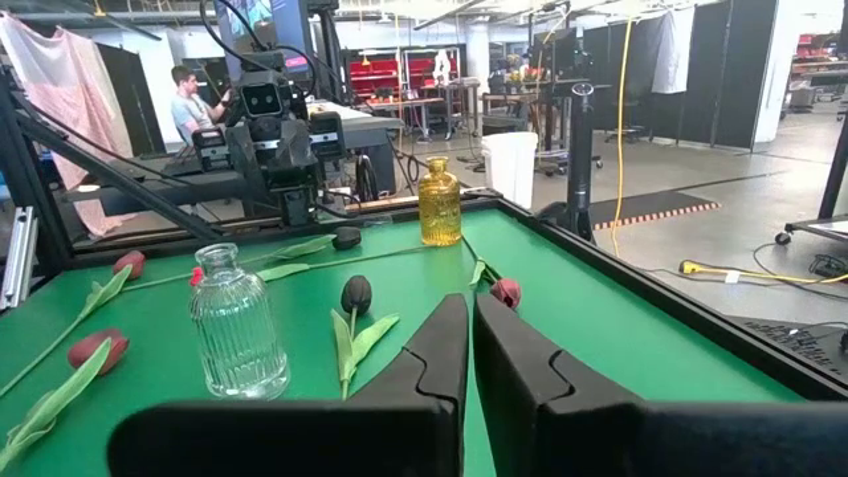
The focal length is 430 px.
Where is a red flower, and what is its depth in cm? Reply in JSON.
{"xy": [505, 284], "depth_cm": 43.4}
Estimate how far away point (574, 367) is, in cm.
6.7
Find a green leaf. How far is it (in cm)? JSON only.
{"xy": [40, 419], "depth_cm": 32.0}
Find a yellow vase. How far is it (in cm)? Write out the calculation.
Location: (440, 219)
Endpoints: (419, 201), (459, 201)
Size in pixels = 459 - 419 = 40 px
True size: about 5.9 cm
Depth = focal length * true size / size in pixels = 430 * 5.9 / 40 = 63.4 cm
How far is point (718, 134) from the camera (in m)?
4.802
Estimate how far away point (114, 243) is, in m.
0.674
